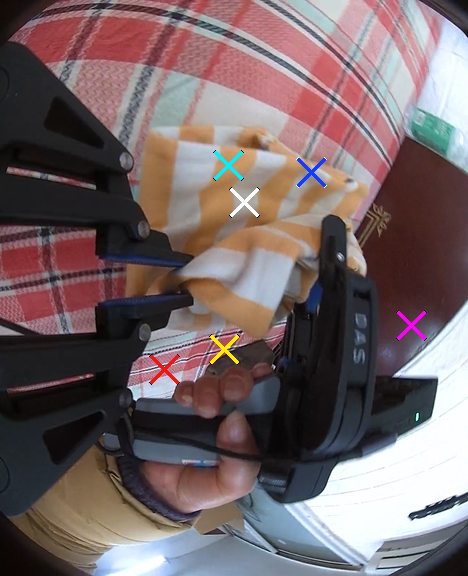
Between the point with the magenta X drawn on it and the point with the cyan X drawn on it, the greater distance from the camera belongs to the point with the magenta X drawn on it.
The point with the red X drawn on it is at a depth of 313 millimeters.
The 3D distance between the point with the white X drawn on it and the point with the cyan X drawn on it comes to 32 millimeters.
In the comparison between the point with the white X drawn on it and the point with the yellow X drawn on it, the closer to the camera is the point with the white X drawn on it.
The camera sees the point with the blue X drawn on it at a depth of 161 millimeters.
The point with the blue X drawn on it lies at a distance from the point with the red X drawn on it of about 325 millimeters.
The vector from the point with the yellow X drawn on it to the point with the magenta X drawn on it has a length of 342 millimeters.
